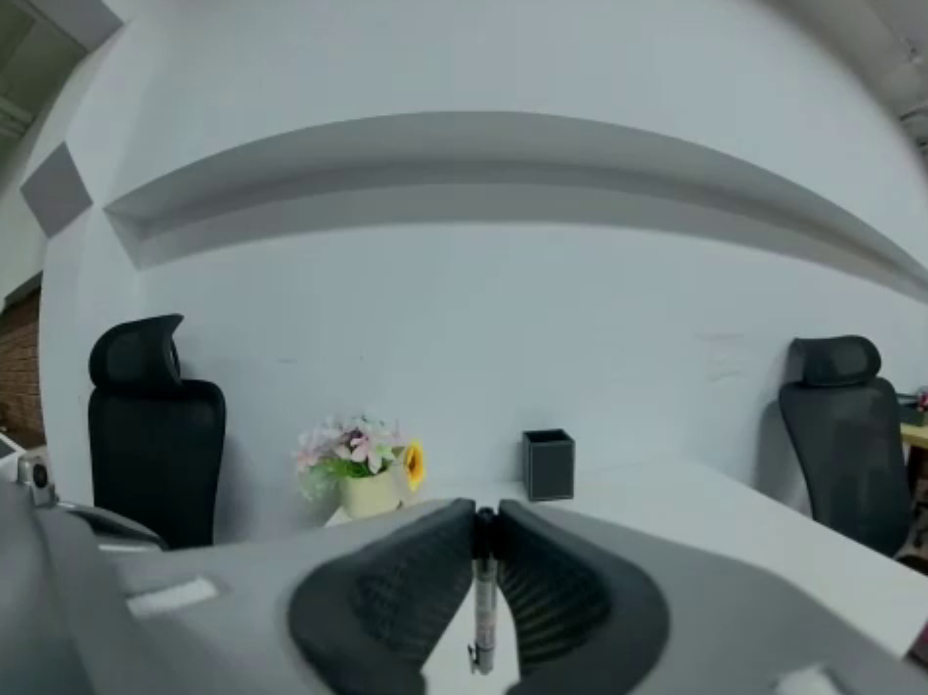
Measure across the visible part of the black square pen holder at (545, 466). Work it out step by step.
Real size ≈ 9.9 cm
Opposite edges: (521, 465), (574, 465)
Size in pixels = 574 - 521 = 53 px
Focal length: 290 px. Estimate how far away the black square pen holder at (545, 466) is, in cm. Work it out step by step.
Distance from the camera = focal length · real size / size in pixels = 290 · 9.9 / 53 = 54.2 cm
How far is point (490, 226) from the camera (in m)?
0.610
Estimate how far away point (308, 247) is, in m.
0.581
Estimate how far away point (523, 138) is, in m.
0.524
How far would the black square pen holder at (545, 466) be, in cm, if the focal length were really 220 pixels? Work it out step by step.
Distance from the camera = focal length · real size / size in pixels = 220 · 9.9 / 53 = 41.1 cm
